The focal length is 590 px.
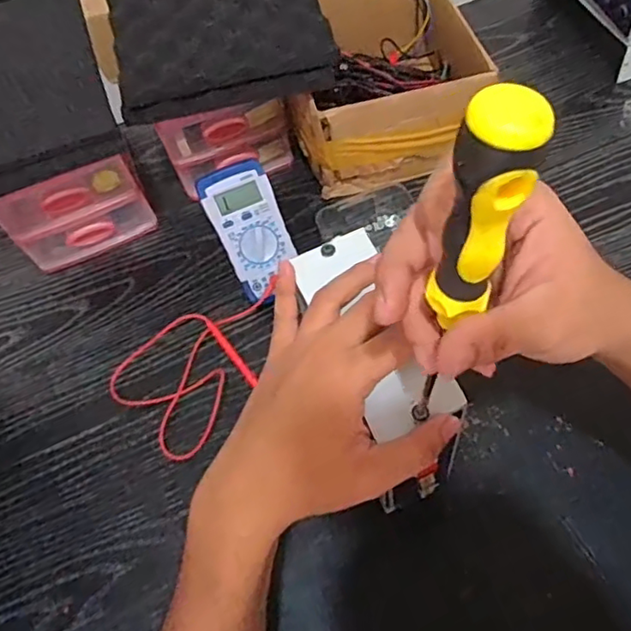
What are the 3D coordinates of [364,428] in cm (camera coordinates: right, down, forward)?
(3.0, 6.3, 35.1)

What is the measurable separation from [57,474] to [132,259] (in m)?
0.232

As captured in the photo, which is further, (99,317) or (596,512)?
(99,317)

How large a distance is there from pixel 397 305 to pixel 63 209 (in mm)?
492

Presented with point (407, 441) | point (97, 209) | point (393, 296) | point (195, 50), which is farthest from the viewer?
point (97, 209)

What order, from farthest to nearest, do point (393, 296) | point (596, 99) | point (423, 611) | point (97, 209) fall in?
point (596, 99)
point (97, 209)
point (423, 611)
point (393, 296)

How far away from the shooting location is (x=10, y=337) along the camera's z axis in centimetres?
64.9

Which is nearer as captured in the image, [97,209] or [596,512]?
[596,512]

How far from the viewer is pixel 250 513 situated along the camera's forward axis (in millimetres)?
339

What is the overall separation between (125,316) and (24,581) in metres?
0.244

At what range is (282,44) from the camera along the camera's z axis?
54.2 cm

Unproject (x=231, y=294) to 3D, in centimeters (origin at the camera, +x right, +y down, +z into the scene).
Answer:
(-8.6, -2.6, 64.7)

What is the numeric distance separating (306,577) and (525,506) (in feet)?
0.626

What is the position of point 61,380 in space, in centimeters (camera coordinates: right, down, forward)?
(-24.3, 5.8, 62.1)

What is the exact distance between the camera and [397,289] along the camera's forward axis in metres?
0.247

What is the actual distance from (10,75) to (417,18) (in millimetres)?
461

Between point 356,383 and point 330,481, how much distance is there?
0.177ft

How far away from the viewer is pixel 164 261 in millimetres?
676

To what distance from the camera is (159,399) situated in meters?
0.589

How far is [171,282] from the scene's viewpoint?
664 mm

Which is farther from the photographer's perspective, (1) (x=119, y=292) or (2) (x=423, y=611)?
(1) (x=119, y=292)

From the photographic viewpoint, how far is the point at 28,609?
0.528 meters

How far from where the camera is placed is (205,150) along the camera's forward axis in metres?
0.652
